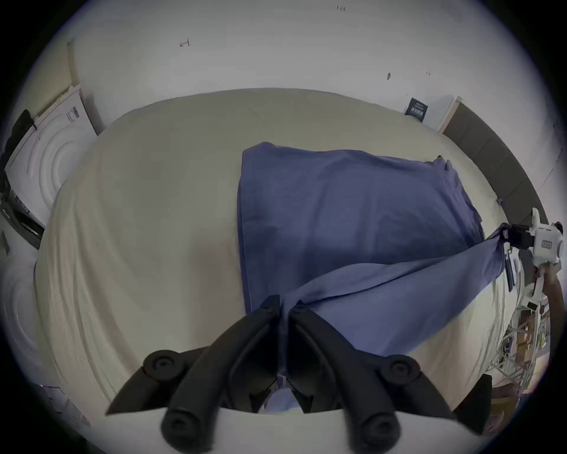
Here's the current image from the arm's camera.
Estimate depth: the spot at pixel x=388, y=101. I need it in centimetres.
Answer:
around 64.2 cm
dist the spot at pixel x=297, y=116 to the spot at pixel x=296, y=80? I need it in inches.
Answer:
around 16.4 in
